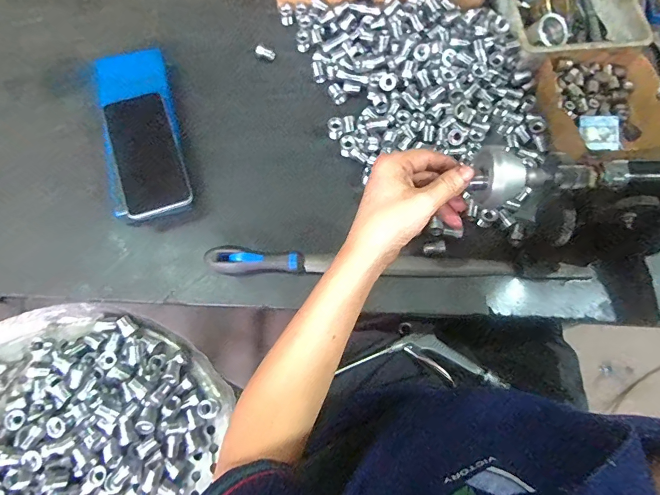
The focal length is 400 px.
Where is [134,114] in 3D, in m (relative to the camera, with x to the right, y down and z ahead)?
(-0.250, -0.169, 0.516)

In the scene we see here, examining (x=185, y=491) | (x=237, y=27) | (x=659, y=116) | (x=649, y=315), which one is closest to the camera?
(x=185, y=491)

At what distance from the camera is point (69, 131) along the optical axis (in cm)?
54.0

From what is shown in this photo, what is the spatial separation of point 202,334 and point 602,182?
0.86m

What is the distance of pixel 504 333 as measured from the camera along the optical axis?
59.6 centimetres

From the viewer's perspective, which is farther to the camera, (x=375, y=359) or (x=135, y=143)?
(x=375, y=359)

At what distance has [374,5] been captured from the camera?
1.974 ft

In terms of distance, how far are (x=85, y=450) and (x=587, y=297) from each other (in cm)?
59.8

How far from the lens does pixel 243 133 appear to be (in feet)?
1.82

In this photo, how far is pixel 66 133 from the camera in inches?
21.27

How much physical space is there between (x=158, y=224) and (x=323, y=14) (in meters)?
0.39

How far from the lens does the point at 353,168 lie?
534 millimetres

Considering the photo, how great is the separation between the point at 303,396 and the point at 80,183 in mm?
419

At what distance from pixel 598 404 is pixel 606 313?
2.267ft

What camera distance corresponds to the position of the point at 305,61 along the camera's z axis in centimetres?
59.4

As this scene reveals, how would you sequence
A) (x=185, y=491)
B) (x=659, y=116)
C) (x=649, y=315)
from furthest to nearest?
(x=659, y=116) > (x=649, y=315) > (x=185, y=491)

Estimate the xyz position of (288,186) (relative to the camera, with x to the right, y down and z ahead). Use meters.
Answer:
(-0.056, -0.079, 0.532)

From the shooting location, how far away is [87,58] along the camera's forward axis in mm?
600

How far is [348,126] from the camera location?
21.45 inches

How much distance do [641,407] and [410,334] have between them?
2.641ft

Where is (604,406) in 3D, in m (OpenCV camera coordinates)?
(0.676, 0.393, 0.990)

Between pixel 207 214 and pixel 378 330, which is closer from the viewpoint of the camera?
pixel 207 214

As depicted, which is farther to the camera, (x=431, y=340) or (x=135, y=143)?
(x=431, y=340)
